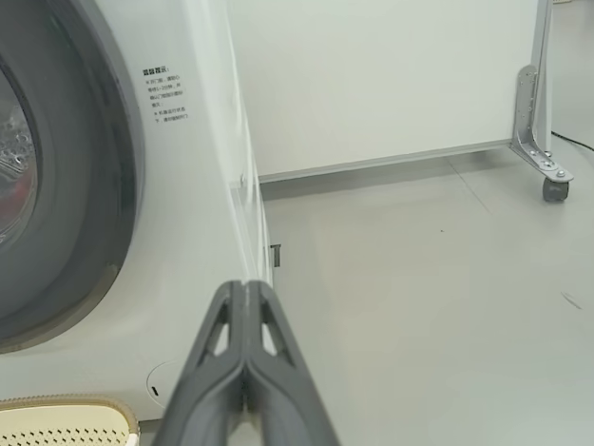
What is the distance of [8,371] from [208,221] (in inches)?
12.71

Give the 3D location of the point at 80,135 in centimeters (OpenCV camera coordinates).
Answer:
(-16.6, -6.8, 34.3)

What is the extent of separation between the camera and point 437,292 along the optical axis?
30.89 inches

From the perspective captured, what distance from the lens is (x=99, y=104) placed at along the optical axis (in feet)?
1.083

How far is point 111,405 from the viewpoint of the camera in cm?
46.1

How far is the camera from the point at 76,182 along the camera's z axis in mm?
365

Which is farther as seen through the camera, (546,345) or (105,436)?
(546,345)

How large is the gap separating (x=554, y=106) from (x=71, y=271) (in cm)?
134.4

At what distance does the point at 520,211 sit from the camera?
3.146ft

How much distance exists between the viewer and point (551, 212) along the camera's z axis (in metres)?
0.948

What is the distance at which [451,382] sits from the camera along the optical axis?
0.630 metres

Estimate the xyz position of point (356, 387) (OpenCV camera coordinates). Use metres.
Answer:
(0.078, 0.218, 0.632)

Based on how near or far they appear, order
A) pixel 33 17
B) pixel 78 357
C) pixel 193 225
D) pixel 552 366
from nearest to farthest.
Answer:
pixel 33 17 < pixel 193 225 < pixel 78 357 < pixel 552 366

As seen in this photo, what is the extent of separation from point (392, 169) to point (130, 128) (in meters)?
0.894

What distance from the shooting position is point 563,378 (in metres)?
0.623

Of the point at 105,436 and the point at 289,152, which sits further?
the point at 289,152

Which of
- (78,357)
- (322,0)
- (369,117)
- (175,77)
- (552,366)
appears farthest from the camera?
(369,117)

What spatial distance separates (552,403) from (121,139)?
1.876ft

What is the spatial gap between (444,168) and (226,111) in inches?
30.55

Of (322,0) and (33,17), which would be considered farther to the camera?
(322,0)

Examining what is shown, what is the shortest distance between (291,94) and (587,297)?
615 millimetres

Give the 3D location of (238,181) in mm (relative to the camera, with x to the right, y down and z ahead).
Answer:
(-62, -43, 482)

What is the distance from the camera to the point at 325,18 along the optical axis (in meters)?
0.904
